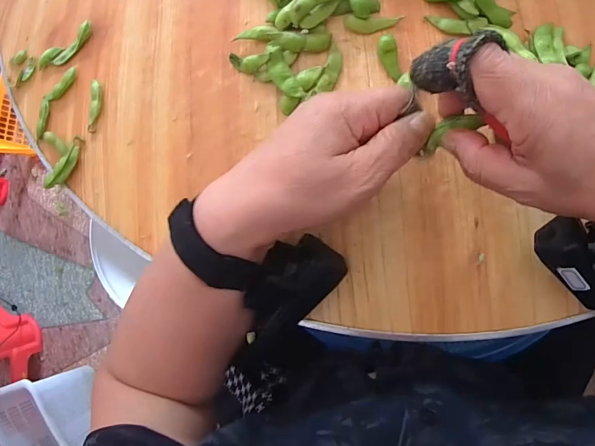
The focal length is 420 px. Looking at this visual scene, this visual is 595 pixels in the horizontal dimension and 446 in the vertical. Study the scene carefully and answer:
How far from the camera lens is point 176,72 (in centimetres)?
31.0

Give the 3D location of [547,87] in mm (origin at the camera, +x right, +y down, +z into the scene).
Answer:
(108, -58, 151)

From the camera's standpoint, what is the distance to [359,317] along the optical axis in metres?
0.286

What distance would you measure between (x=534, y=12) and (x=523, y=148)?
178mm

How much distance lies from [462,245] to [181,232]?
0.182 m

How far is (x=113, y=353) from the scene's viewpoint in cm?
27.9

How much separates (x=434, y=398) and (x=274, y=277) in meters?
0.140

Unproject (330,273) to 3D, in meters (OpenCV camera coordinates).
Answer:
(0.019, 0.031, 0.255)

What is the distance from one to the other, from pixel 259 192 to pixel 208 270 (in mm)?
58

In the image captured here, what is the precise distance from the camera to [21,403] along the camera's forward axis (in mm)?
1086

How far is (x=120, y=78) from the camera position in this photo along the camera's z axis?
32.0 cm

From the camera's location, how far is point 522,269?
26.3 centimetres

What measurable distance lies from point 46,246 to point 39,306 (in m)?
0.219

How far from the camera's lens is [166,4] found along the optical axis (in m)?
0.312

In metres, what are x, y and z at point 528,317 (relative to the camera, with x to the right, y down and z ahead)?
(0.162, 0.074, 0.263)

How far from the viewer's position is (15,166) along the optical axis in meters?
1.276

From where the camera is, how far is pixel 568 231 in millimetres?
208
